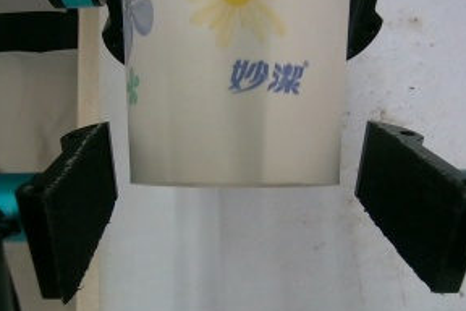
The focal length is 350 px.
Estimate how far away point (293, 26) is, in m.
0.075
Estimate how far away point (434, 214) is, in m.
0.073
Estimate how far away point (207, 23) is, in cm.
7.4
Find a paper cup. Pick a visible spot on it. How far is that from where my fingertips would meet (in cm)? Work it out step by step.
Where the fingertips would meet: at (236, 183), depth ~ 11.2 cm
Paper cup: at (235, 31), depth ~ 7.4 cm
Ahead = object depth - fingertip depth = 7.4 - 11.2 = -3.8 cm
Right of the fingertips ~ -0.3 cm
Down from the fingertips ~ -3.4 cm
Total distance = sqrt(ahead**2 + right**2 + down**2) = sqrt((-3.8)**2 + (-0.3)**2 + (-3.4)**2) = 5.1 cm
